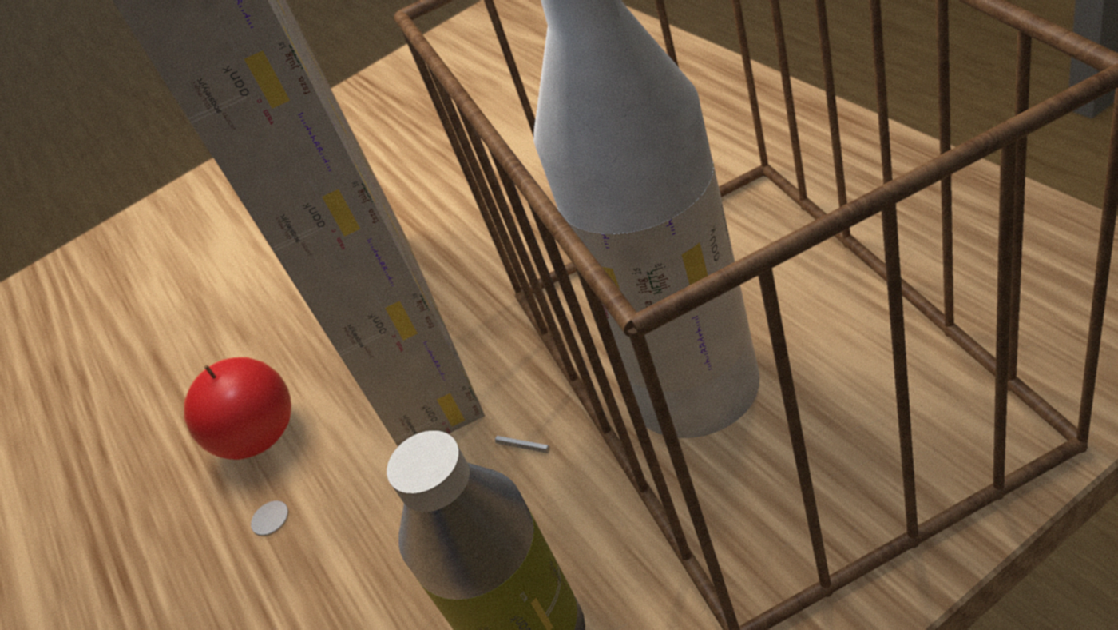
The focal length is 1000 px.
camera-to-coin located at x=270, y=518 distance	589 mm
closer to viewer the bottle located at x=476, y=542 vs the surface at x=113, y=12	the bottle located at x=476, y=542
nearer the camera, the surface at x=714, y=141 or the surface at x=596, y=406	the surface at x=596, y=406
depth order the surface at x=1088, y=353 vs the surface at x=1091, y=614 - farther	the surface at x=1091, y=614
